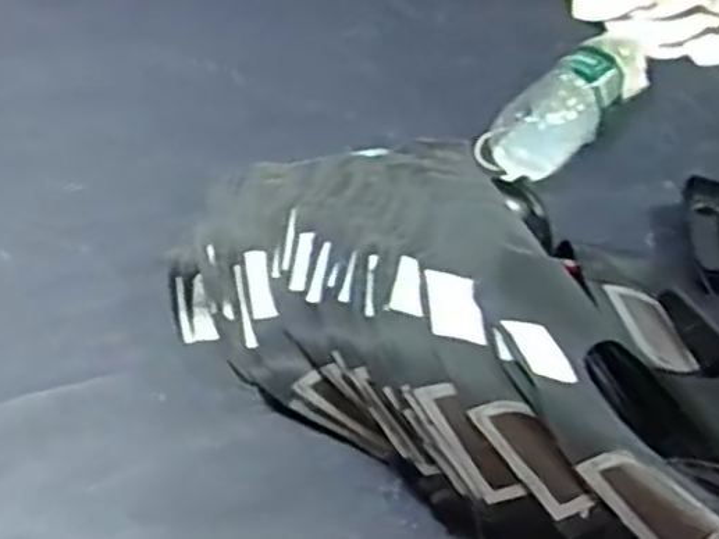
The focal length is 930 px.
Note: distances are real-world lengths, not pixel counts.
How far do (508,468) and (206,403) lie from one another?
0.646 feet

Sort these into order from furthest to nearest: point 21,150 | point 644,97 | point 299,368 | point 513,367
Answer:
point 644,97, point 21,150, point 299,368, point 513,367

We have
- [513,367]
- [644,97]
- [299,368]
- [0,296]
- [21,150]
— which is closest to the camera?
[513,367]

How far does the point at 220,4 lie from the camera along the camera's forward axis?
868 millimetres

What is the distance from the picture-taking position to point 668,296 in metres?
0.661

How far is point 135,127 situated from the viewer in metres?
0.770

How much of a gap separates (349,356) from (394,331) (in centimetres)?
2.9

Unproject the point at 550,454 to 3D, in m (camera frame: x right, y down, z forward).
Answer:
(0.098, 0.095, 0.474)

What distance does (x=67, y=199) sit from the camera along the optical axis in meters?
0.713

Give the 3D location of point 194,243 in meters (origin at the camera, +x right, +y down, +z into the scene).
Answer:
(-0.107, -0.017, 0.612)

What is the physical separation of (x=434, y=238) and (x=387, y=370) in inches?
3.98

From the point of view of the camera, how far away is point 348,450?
557mm

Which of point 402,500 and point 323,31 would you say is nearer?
point 402,500

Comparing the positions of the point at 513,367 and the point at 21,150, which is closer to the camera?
the point at 513,367

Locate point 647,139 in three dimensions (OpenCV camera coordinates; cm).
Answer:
(25.3, -11.5, 81.1)

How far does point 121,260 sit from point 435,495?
0.951ft

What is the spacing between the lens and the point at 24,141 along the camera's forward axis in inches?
29.62

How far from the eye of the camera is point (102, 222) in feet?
2.271

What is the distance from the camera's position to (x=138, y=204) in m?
0.708

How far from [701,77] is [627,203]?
0.809 ft

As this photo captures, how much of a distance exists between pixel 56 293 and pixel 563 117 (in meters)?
0.397

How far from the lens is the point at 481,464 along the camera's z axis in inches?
18.95

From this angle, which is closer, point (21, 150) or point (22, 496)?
point (22, 496)
